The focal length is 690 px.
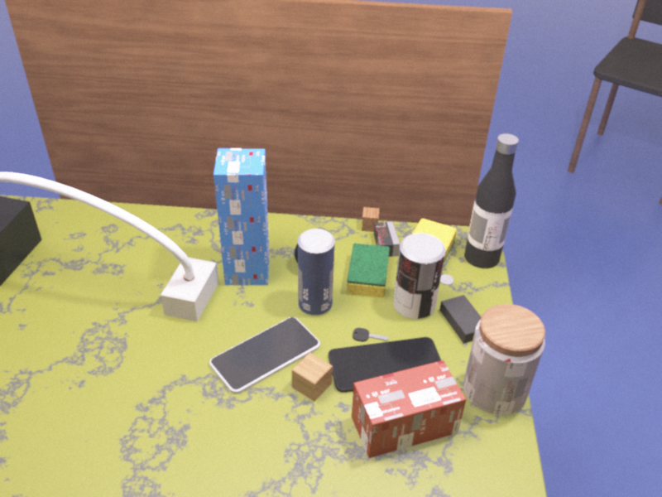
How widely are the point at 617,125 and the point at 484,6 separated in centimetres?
148.7

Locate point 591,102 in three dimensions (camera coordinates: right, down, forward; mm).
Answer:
(1017, -571, 2695)

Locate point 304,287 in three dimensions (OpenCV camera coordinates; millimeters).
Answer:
(-40, 57, 1017)

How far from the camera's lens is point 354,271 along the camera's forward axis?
1087 millimetres

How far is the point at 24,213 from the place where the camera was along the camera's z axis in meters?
1.108

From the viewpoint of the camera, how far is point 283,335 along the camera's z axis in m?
1.009

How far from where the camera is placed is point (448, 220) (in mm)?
1630

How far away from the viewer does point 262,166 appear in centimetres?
97.9

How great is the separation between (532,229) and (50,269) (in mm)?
1928

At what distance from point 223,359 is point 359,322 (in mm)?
213

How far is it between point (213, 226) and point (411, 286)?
1.294 ft

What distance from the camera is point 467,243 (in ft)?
3.767

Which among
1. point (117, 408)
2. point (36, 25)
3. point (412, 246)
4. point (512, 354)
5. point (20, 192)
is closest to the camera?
point (512, 354)

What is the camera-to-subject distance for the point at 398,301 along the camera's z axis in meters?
1.045

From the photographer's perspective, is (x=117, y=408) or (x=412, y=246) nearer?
(x=117, y=408)

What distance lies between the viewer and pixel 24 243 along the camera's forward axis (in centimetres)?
112.2

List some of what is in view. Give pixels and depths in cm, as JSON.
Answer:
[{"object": "key", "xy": [365, 335], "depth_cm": 102.0}, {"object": "can", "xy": [418, 275], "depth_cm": 99.0}]

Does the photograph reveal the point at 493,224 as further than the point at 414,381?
Yes
